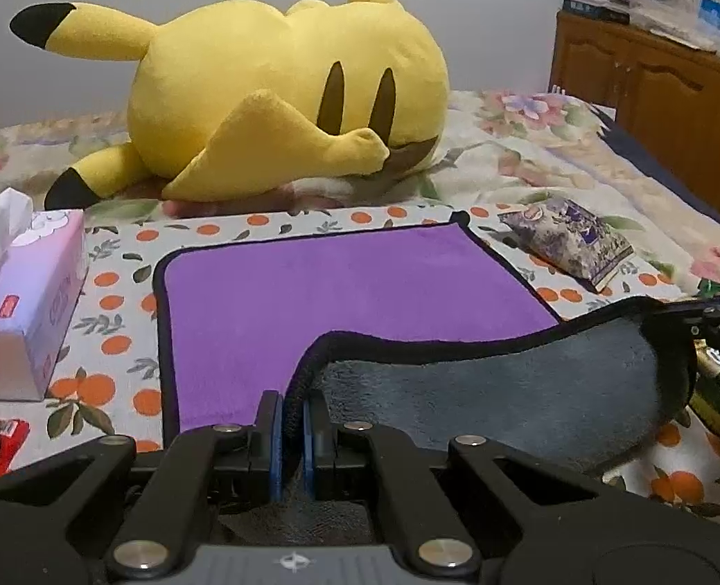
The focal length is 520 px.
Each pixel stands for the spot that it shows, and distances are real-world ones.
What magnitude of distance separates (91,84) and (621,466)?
1.620 meters

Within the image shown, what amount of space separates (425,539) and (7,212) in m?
0.331

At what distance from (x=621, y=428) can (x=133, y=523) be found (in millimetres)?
253

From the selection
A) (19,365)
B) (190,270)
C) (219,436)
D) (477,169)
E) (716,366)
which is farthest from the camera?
(477,169)

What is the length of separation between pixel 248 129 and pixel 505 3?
5.231ft

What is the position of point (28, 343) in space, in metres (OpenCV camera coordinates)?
(-0.181, 0.029, 0.241)

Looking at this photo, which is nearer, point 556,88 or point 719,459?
point 719,459

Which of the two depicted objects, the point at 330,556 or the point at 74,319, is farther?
the point at 74,319

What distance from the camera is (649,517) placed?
2.57 inches

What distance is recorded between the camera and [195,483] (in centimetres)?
7.7

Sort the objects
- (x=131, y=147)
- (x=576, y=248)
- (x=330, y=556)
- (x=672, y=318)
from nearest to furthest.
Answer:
(x=330, y=556) < (x=672, y=318) < (x=576, y=248) < (x=131, y=147)

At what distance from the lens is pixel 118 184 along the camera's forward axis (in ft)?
1.793

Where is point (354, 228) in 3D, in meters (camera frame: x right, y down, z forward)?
(-0.005, -0.061, 0.490)

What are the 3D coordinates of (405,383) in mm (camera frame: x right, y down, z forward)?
(17, 35, 195)

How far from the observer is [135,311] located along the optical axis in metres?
0.348

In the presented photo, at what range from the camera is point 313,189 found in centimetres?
58.4

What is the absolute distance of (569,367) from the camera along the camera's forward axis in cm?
24.7

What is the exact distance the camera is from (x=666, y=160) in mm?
1375

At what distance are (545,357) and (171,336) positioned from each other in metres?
0.230

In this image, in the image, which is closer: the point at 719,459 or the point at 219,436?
the point at 219,436

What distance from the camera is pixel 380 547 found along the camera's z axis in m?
0.063

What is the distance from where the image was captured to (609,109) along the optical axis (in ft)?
5.101

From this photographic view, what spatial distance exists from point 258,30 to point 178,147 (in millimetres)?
160
